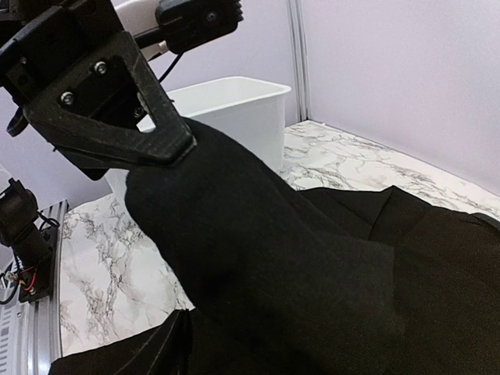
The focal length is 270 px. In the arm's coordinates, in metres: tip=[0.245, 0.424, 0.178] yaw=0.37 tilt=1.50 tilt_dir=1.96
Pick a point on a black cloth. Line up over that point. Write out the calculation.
Black cloth: pixel (302, 281)
Where the gripper would land: (246, 322)
Gap right in the image ~ 0.021 m
Gap up in the image ~ -0.008 m, after correcting for the viewing angle (in raw pixels, the point is above the landing spot)
Image right, in the arm's axes = (cos(yaw), sin(yaw)) = (cos(0.37), sin(0.37)) = (0.932, 0.362)
Image up, in the arm's axes = (-sin(yaw), cos(yaw)) = (-0.362, 0.932)
Move = gap right * image right + gap up * image up = 0.021 * (0.932, 0.362) + (-0.008) * (-0.362, 0.932) = (0.022, 0.000) m
New position = tip + move = (0.245, 0.424) + (0.022, 0.000) = (0.267, 0.424) m
Distance to move = sqrt(0.022**2 + 0.000**2) = 0.022 m
Lined up to begin with (within 0.02 m)? 0.022 >= 0.02, so no
